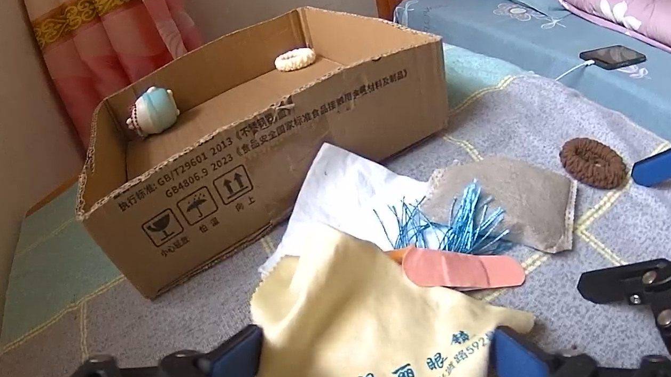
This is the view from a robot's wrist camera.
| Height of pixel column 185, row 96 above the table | 2.5 cm. |
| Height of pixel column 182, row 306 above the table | 0.0 cm. |
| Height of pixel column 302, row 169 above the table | 3.0 cm. |
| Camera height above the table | 16.9 cm. |
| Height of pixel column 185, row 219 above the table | 4.0 cm. |
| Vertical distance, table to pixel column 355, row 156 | 2.4 cm. |
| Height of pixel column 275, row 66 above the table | 1.6 cm. |
